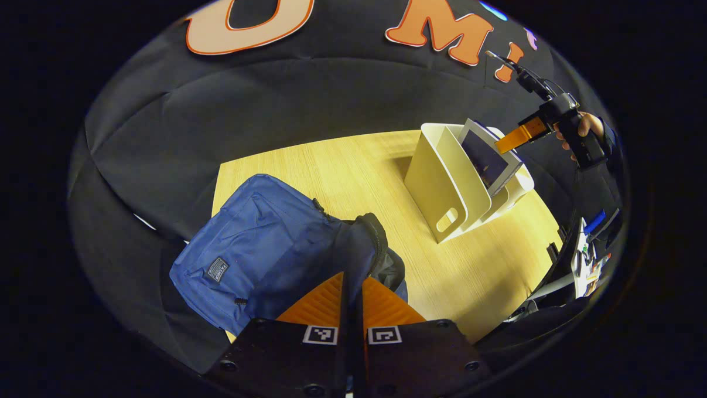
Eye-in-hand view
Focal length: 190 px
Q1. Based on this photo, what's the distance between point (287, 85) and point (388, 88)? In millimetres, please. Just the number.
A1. 261

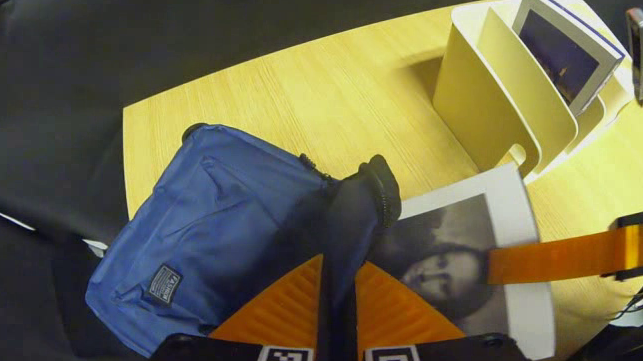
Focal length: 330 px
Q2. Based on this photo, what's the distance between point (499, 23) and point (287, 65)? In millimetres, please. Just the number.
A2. 369

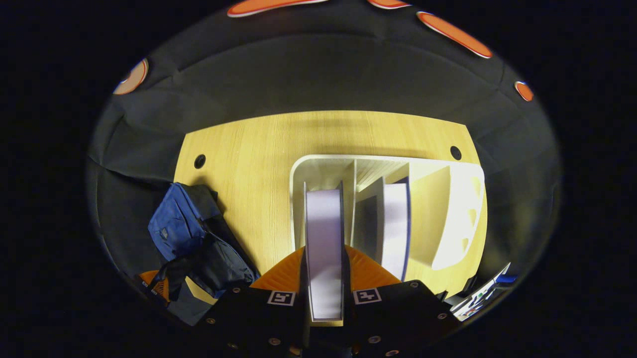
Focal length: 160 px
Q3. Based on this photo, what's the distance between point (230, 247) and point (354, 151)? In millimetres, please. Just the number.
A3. 410

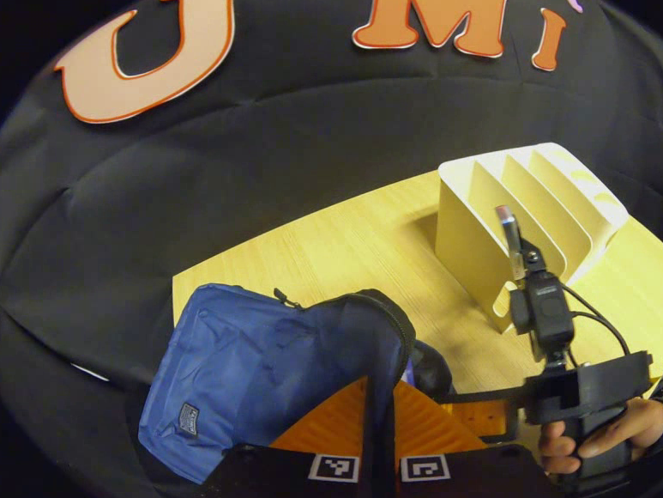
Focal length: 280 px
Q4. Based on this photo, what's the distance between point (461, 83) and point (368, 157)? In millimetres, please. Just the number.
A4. 272

